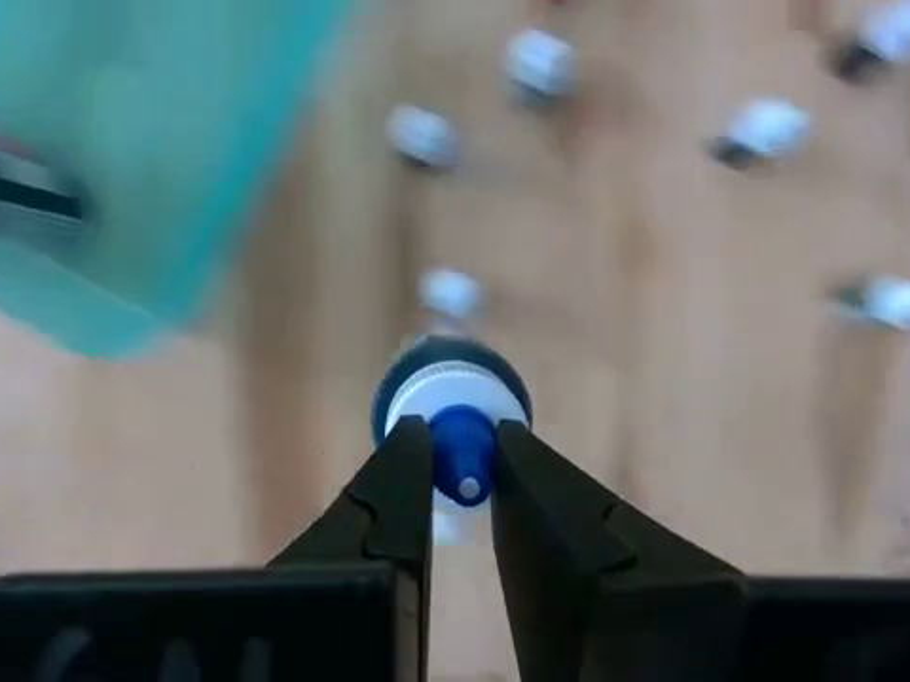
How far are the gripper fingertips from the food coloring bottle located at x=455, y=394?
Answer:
1.1 cm
